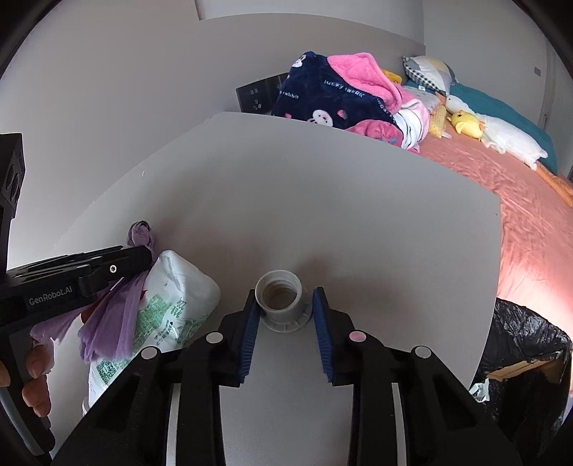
Operator: What's the camera depth reading for the spot at pixel (412, 358) in centimetres? Roughly is fine. Spell it out.
Robot: Six centimetres.
Operator: What is the depth value of the spot at pixel (270, 214) in centimetres? Roughly is fine. Spell it out.
Robot: Eighteen centimetres.
Operator: At what distance from the camera does the spot at pixel (312, 128) appear in centimetres? Roughly is fine. Spell it out.
Robot: Twenty-seven centimetres.
Operator: depth from camera for the spot at pixel (118, 272)
Use centimetres. Roughly is fine. Spell it out.
Robot: Ten centimetres.
Operator: Determine whether the spot at pixel (162, 123) or the spot at pixel (185, 229) is closer to the camera.
Robot: The spot at pixel (185, 229).
Operator: How far away from the viewer does the spot at pixel (209, 133) sit in centimetres? Roughly is fine. Spell it out.
Robot: Thirty-two centimetres.
Operator: Compute the norm of the vector from the spot at pixel (209, 133) to the spot at pixel (412, 358). Use centimetres. Roughly is fine. Spell it out.
Robot: Thirty-eight centimetres.
Operator: How far do you reckon the spot at pixel (270, 214) is from the spot at pixel (118, 272) in centimetres? Roughly is fine. Spell it out.
Robot: Twelve centimetres.
